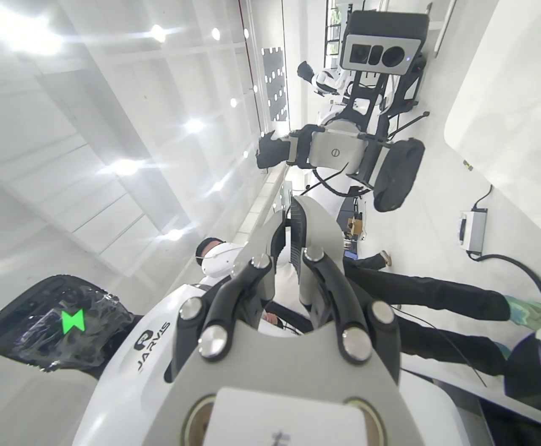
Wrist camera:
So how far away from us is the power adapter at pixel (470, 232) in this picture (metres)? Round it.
1.17 m.
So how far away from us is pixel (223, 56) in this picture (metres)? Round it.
4.82 m.
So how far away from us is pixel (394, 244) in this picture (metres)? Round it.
2.49 m.
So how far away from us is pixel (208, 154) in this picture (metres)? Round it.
4.86 m.
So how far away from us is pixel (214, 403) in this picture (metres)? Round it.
0.05 m.
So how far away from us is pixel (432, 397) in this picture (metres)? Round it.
0.31 m.
